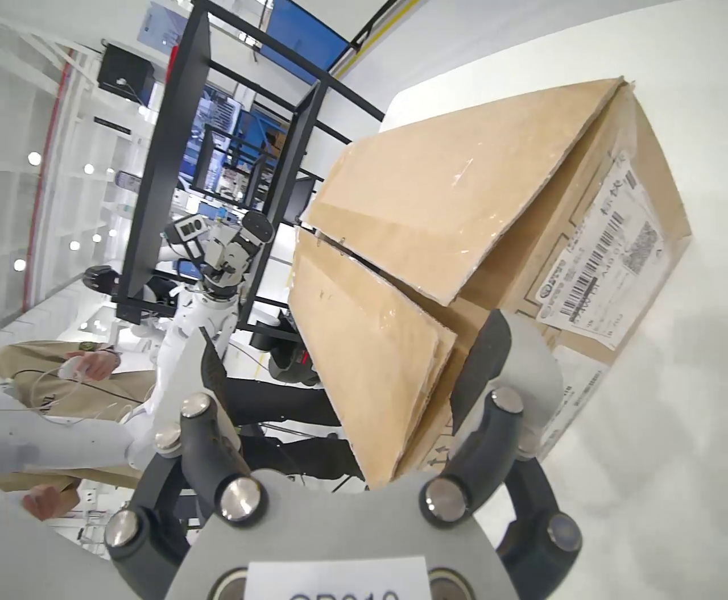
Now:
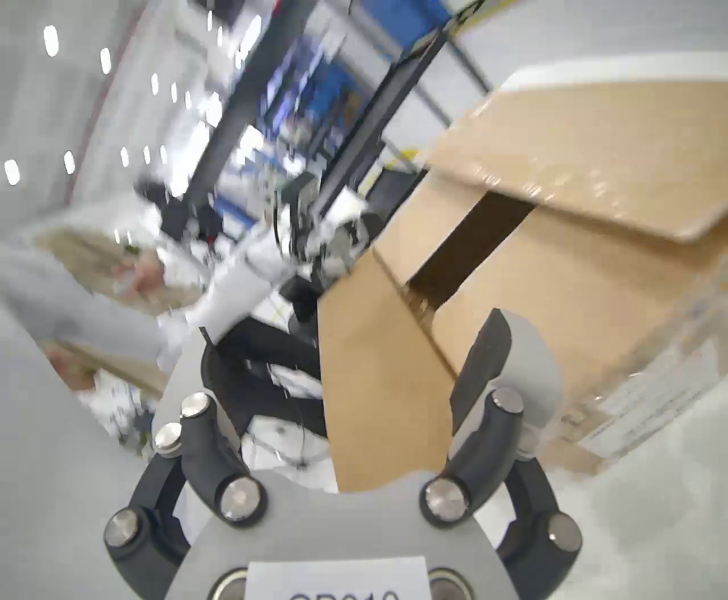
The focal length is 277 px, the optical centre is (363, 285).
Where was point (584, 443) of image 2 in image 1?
hidden
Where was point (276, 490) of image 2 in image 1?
on the gripper
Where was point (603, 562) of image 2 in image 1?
hidden
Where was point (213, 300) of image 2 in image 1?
[167, 382]
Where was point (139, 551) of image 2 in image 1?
on the gripper
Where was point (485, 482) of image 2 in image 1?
on the gripper
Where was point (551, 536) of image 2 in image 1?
on the gripper
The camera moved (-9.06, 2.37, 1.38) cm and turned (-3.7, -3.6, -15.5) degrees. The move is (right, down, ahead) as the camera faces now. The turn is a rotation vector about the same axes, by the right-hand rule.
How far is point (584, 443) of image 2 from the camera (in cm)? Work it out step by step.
In image 1: hidden, so can't triangulate
Estimated depth ≈ 16.7 cm
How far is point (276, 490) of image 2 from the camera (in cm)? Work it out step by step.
In image 1: it moves with the camera, so can't triangulate
Estimated depth ≈ 6.0 cm
